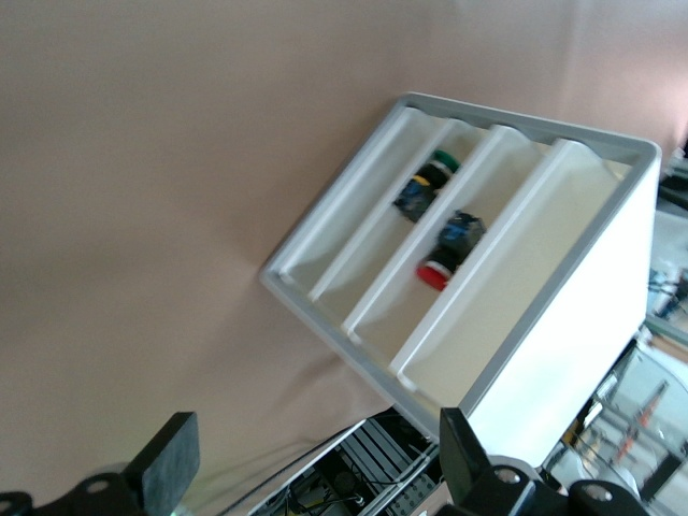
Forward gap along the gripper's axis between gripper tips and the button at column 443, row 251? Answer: roughly 25.5 cm
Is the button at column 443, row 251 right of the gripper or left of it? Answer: right
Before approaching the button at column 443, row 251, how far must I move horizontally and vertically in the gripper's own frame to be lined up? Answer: right 10.5 cm and up 5.2 cm
